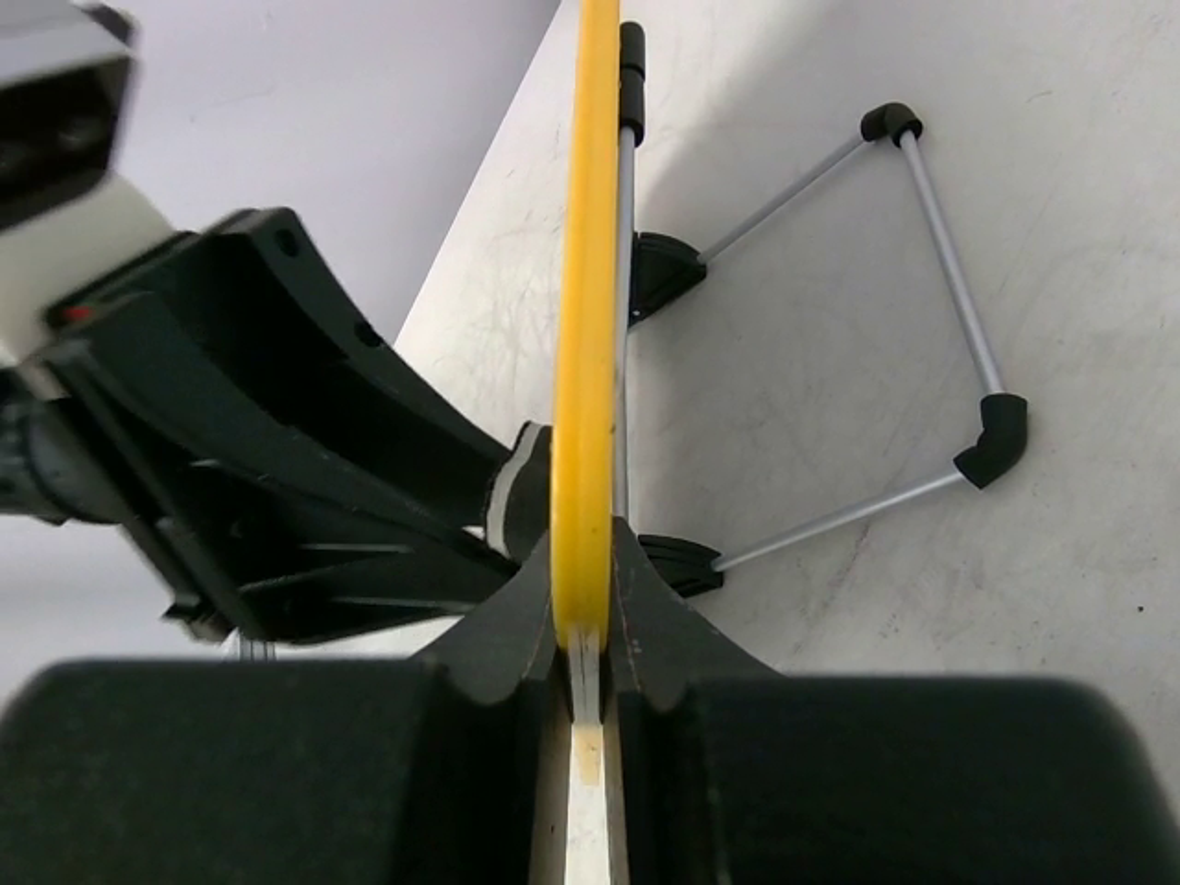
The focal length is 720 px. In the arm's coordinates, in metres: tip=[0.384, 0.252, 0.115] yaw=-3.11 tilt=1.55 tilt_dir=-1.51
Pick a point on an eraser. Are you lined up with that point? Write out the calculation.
Eraser: at (524, 489)
Where the gripper would land, going straight down: (872, 653)
Error right in the image ≈ -0.030 m
Error up in the image ≈ 0.029 m
Image right, in the arm's axes = (cos(yaw), sin(yaw)) = (cos(-3.11), sin(-3.11)) = (-1.000, -0.032)
Image up, in the arm's axes = (-sin(yaw), cos(yaw)) = (0.032, -1.000)
Move = error right * image right + error up * image up = -0.030 * (-1.000, -0.032) + 0.029 * (0.032, -1.000) = (0.031, -0.028) m
New position = tip + move = (0.384, 0.252) + (0.031, -0.028) = (0.415, 0.224) m
Length of the move = sqrt(0.031^2 + (-0.028)^2) = 0.042 m
Lined up (within 0.02 m)? 0.042 >= 0.02, so no
